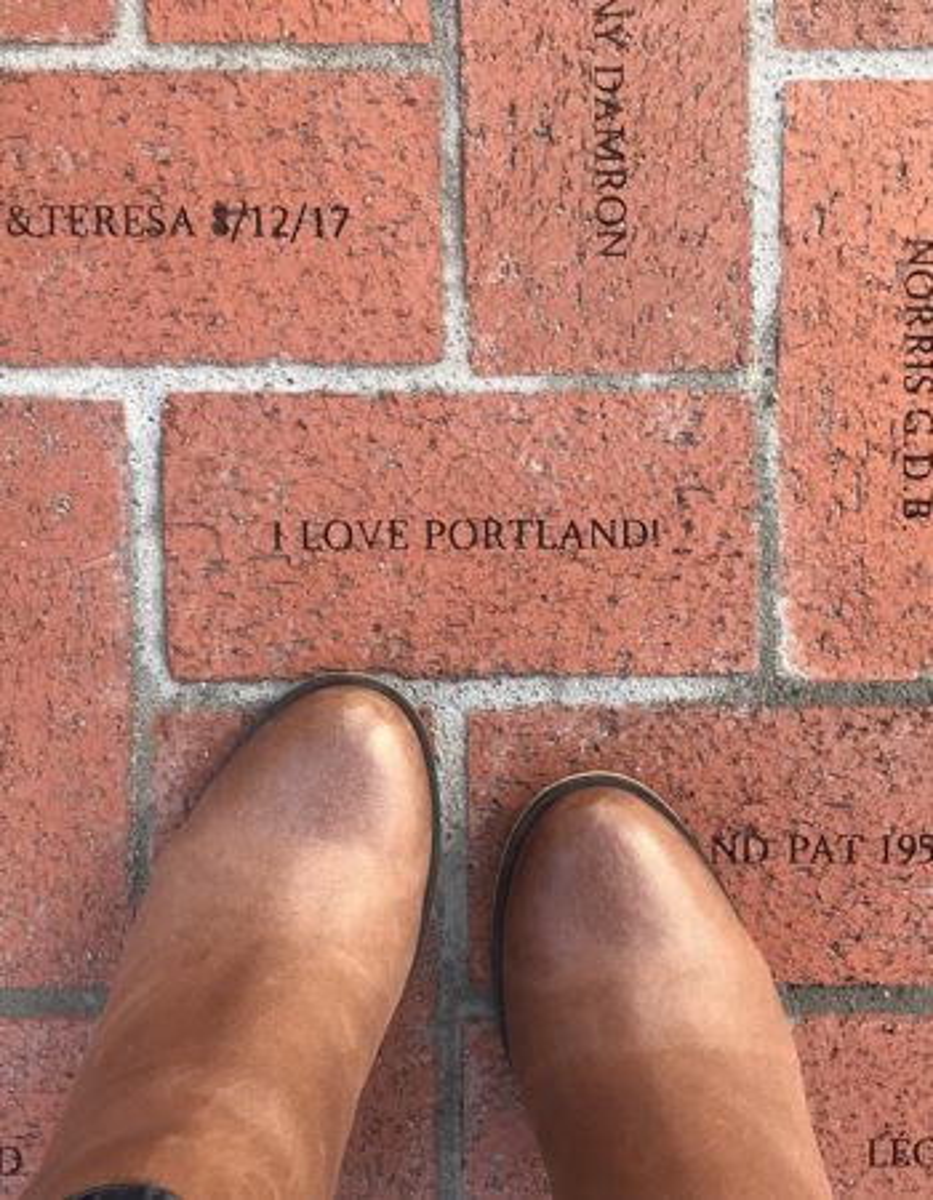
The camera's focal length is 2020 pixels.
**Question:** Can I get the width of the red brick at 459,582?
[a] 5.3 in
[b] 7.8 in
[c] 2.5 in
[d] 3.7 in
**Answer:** d

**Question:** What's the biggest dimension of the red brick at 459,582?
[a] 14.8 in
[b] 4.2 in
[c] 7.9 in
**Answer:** c

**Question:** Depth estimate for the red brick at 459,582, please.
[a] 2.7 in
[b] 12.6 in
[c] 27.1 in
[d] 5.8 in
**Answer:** c

